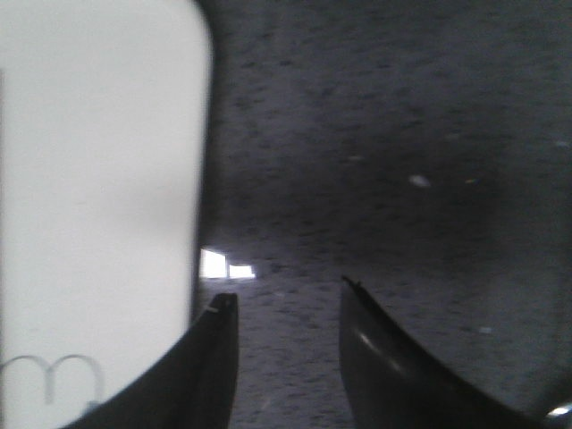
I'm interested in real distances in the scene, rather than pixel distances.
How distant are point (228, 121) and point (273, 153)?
23 millimetres

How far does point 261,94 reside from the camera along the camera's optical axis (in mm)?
187

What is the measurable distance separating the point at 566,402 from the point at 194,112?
0.22 meters

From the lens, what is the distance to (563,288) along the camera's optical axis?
20.2 centimetres

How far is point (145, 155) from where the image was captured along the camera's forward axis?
18.6cm

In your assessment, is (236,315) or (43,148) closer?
(236,315)

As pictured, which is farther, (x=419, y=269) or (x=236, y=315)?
(x=419, y=269)

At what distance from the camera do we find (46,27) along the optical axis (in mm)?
178

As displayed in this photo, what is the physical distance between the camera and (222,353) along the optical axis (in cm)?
9.1

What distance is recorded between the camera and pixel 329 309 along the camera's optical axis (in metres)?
0.20

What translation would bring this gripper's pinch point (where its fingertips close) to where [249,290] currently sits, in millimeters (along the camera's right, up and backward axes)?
(-18, -7, -81)

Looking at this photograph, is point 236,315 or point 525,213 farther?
point 525,213

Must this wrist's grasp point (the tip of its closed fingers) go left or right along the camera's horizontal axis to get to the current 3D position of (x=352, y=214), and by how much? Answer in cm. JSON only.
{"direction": "right", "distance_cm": 2.8}

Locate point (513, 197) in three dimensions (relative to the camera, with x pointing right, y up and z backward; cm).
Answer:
(10.2, 0.3, -19.6)

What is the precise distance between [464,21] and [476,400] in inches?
6.52

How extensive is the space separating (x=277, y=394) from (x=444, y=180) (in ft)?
0.40

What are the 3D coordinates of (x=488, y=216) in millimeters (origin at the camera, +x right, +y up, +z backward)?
(91, -6, -197)

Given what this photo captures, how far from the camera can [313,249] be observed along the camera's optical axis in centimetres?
19.6

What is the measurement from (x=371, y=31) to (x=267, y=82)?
0.05 metres

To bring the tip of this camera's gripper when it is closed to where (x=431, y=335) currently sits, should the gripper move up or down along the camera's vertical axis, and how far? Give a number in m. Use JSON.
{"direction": "down", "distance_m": 0.028}

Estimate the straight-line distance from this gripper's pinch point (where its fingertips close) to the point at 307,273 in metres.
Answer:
0.08

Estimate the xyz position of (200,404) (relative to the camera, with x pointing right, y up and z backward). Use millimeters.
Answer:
(-13, -32, -71)

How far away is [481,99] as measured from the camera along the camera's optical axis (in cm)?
19.0

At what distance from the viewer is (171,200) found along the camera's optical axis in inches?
7.44

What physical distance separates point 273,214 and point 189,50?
7.6 centimetres
